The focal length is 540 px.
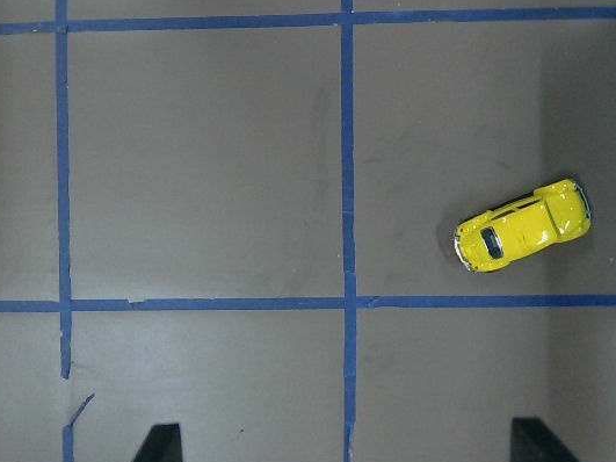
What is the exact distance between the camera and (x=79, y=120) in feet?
1.52

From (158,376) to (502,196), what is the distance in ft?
1.10

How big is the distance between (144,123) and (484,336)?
344 mm

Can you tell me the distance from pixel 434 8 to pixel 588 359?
12.84 inches

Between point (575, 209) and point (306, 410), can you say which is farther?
point (306, 410)

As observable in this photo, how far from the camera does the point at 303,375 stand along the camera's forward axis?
466 mm

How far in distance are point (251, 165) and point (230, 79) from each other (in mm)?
75

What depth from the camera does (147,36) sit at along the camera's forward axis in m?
0.46

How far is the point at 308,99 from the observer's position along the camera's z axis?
1.515ft

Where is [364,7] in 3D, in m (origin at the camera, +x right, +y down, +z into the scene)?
(0.048, -0.189, 0.460)

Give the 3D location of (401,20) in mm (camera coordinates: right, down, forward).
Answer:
(79, -178, 459)

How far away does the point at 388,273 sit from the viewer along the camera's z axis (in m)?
0.46

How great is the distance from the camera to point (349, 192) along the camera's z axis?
463 millimetres

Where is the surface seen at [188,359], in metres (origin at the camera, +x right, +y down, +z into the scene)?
(-0.104, 0.112, 0.467)

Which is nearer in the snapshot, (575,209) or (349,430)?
(575,209)

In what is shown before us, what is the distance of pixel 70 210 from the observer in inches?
18.35

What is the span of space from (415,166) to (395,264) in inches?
3.35

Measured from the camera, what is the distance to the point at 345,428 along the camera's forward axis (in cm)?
46.6

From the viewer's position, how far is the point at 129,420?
46.9 cm

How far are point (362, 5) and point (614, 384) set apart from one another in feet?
1.27
